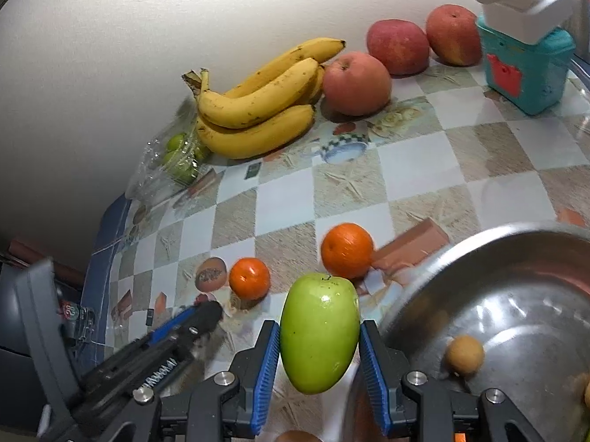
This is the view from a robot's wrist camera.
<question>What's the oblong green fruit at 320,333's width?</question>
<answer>3 cm.</answer>
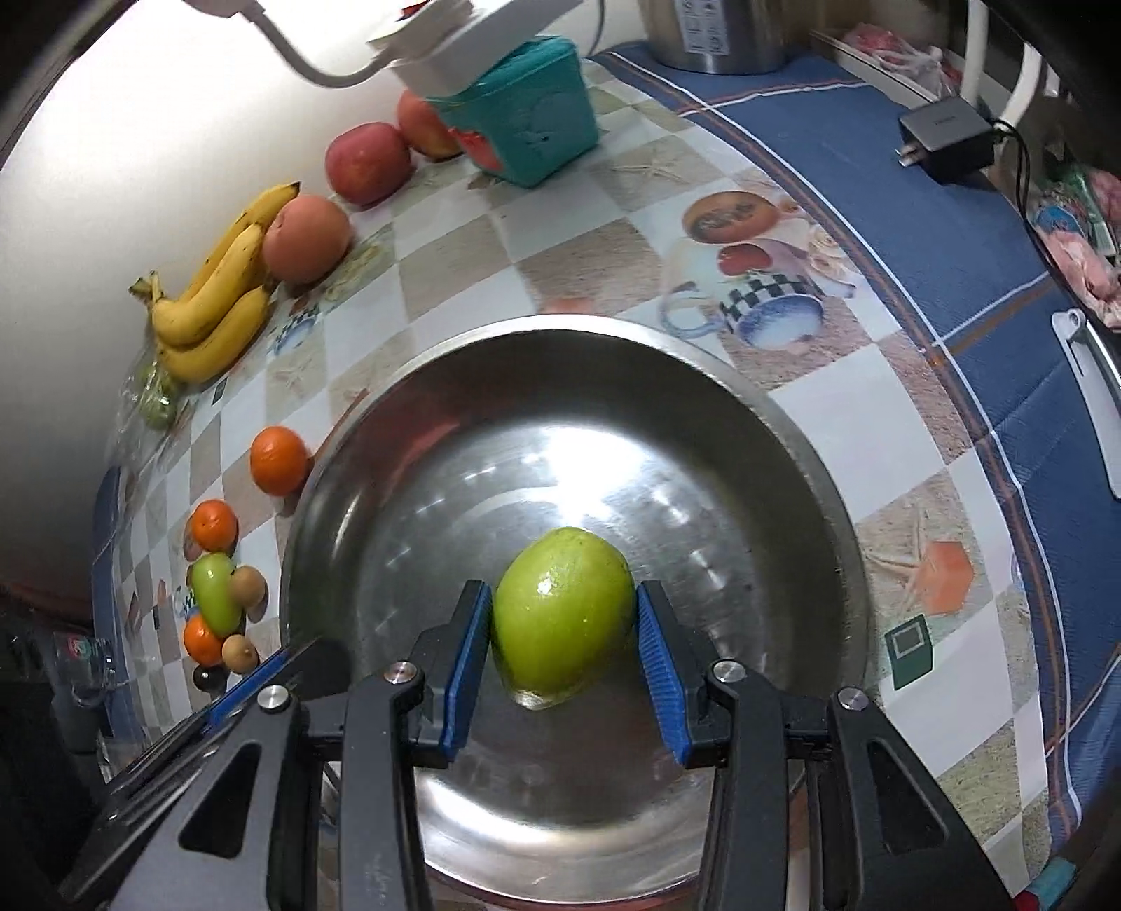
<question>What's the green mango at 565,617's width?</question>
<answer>5 cm.</answer>
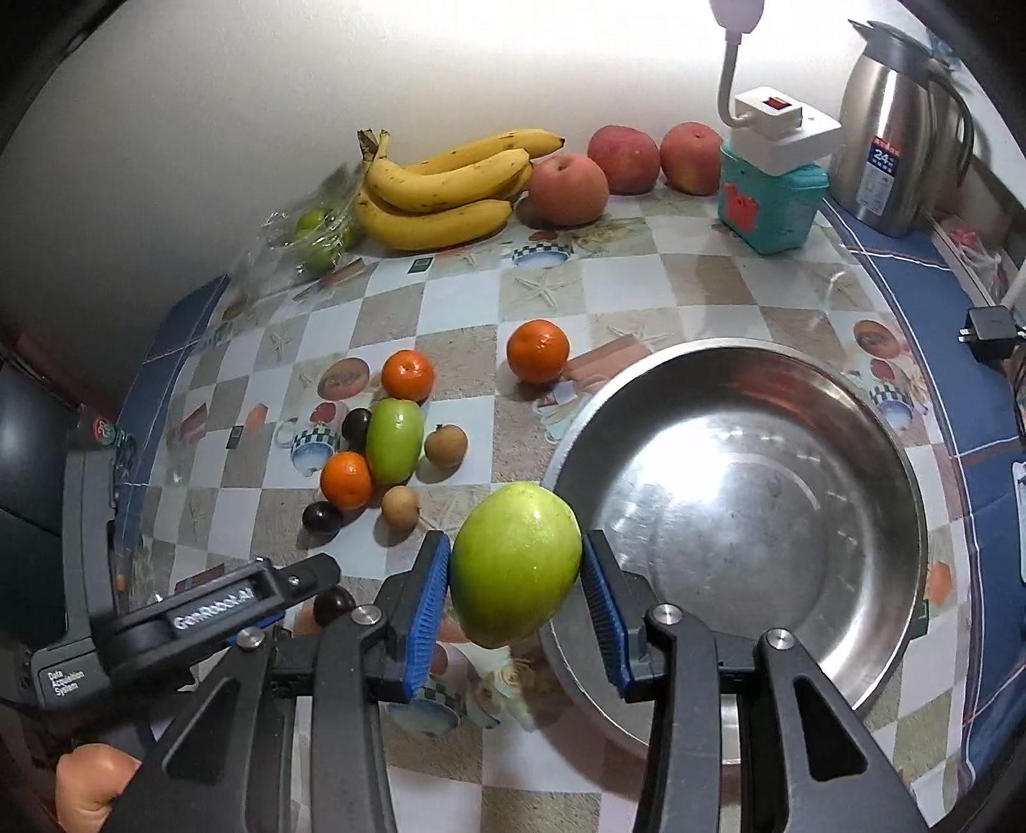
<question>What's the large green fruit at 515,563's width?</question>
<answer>4 cm.</answer>
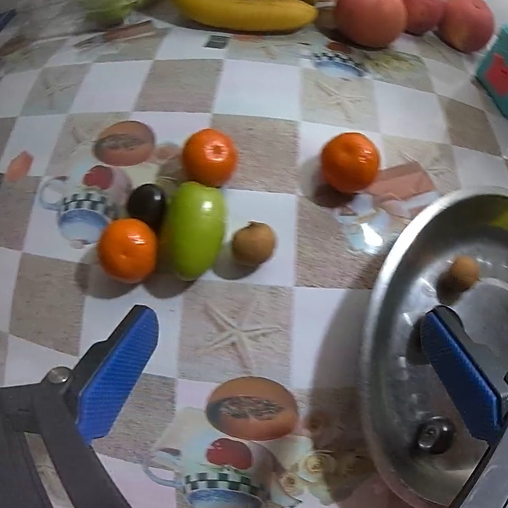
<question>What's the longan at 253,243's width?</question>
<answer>3 cm.</answer>
